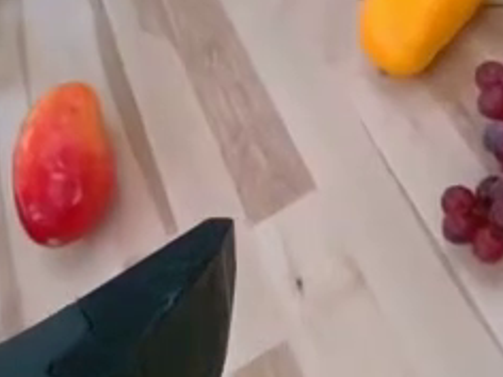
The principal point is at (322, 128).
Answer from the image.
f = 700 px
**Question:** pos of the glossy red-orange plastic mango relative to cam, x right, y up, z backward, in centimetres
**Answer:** (-17.3, -1.4, -44.6)

